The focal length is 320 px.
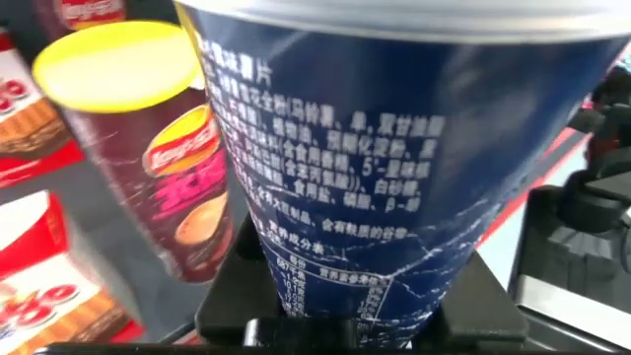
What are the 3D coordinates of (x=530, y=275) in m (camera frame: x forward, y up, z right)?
(0.406, -0.120, 0.274)

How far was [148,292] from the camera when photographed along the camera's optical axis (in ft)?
0.93

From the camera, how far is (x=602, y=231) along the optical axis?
0.43m

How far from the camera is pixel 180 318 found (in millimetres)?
273

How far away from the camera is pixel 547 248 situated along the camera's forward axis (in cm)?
43.0

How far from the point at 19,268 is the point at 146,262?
0.15m

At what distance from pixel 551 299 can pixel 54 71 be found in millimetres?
507

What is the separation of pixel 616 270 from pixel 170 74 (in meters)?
0.55

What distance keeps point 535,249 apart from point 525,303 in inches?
3.28

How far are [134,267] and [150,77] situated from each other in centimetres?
21.4

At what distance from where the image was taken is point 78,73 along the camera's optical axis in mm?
146

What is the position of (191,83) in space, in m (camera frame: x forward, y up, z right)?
(0.156, 0.048, -0.060)

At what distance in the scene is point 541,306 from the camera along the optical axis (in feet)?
1.25

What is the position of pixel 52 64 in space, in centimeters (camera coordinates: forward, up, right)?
(14.8, 5.4, -12.2)

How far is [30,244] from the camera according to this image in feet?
0.53

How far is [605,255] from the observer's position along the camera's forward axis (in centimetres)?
42.4

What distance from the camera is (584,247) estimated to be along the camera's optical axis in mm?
430

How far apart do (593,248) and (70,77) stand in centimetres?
57.8
